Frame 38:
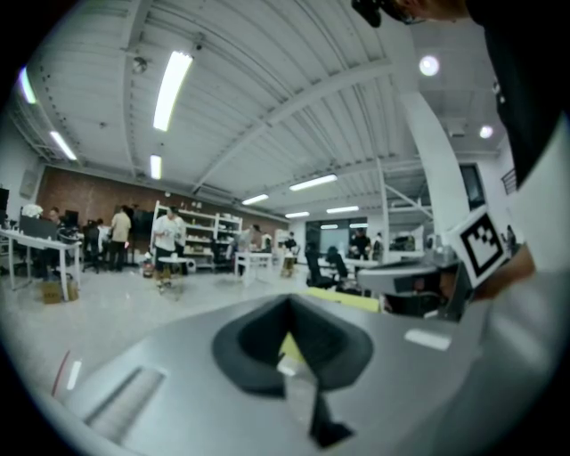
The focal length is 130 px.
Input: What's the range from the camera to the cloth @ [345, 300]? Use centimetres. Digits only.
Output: 90
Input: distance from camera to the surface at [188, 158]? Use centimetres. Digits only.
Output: 252
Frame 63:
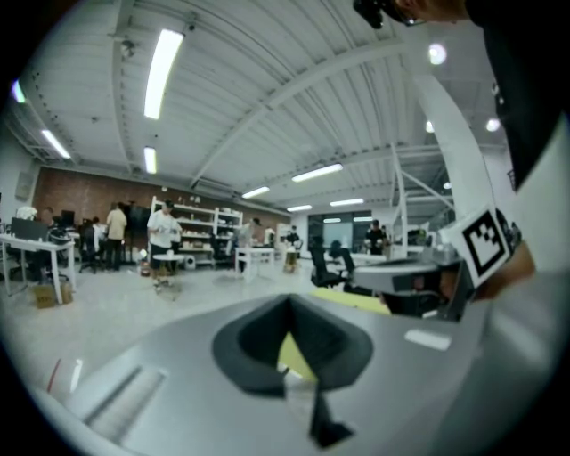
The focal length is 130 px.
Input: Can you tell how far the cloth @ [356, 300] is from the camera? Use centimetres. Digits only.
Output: 79
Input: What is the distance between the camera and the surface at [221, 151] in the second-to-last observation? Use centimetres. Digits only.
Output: 243
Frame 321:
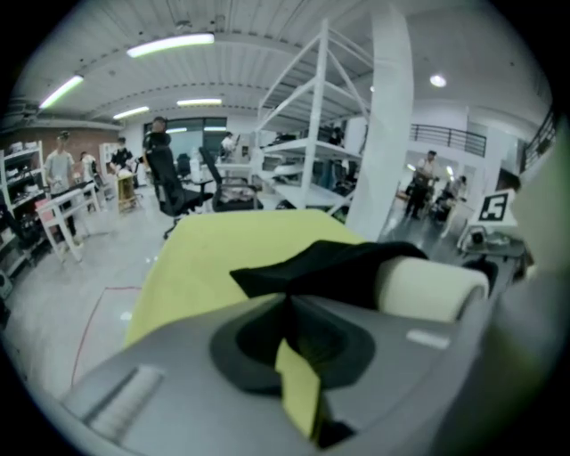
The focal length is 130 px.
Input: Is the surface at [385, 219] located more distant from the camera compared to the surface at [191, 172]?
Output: nope
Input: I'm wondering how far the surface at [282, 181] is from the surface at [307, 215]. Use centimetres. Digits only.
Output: 92
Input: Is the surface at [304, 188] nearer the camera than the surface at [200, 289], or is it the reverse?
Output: surface at [200, 289]
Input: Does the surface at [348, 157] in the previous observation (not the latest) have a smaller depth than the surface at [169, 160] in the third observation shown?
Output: nope
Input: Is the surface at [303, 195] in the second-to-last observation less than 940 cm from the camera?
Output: yep
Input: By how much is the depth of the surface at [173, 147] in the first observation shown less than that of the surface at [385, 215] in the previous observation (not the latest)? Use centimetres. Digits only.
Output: 276
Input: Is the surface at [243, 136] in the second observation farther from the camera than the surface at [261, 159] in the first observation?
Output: nope
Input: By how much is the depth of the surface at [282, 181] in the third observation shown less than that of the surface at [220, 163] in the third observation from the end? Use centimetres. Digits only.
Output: 115
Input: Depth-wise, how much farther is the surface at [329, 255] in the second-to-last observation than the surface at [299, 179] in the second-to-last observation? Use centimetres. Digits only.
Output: 279
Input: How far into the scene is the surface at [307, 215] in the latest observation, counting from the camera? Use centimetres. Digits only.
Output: 57
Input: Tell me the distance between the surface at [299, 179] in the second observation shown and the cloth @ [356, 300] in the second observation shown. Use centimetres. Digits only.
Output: 285
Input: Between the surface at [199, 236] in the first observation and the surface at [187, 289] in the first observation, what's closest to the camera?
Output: surface at [187, 289] in the first observation
